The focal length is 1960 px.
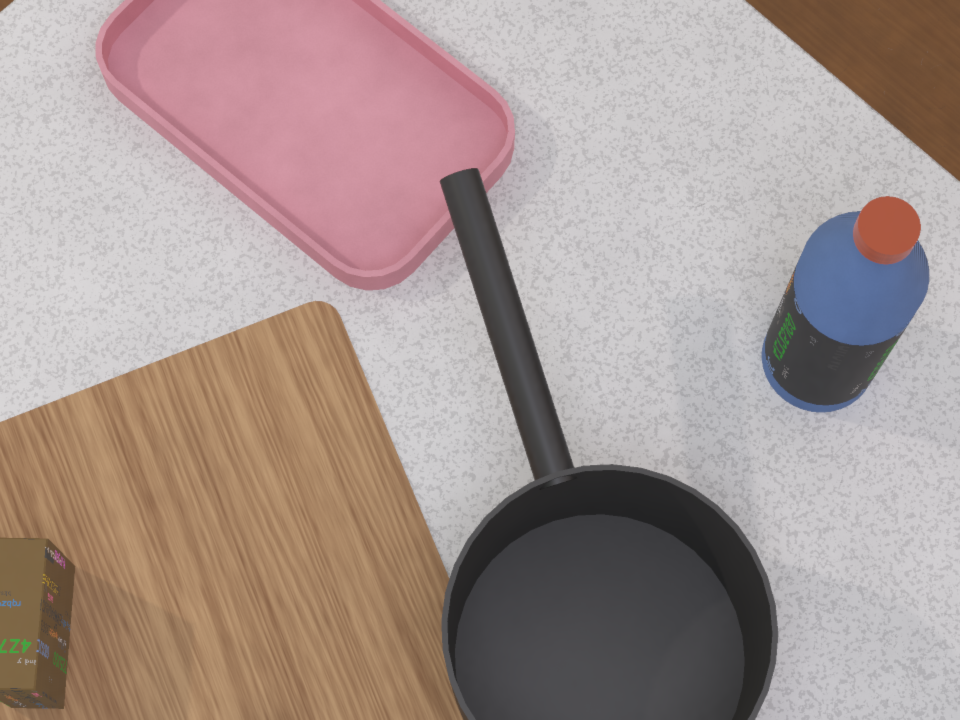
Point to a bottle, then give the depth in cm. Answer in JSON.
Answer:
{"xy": [846, 305], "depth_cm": 97.6}

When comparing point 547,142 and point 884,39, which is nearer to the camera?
point 547,142

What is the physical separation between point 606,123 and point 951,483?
0.293m

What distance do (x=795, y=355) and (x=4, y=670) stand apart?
447mm

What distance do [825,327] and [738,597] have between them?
0.538 ft

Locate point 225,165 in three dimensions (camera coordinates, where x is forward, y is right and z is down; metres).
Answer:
(1.168, -0.151, -0.116)

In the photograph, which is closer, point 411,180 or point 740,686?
point 740,686

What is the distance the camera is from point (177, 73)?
3.892 ft

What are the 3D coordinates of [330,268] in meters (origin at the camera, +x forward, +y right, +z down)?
(1.139, -0.087, -0.053)

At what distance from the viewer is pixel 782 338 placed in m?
1.066

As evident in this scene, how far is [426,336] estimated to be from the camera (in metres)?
1.139

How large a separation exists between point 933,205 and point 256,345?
407 mm

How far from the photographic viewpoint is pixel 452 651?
1.041m

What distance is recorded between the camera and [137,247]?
1.156m

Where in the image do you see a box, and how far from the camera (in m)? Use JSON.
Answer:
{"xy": [34, 622], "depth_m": 1.014}

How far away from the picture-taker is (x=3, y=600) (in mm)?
1017

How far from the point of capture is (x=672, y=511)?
3.467ft

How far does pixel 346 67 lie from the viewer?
118.7 cm

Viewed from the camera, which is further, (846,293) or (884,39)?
(884,39)
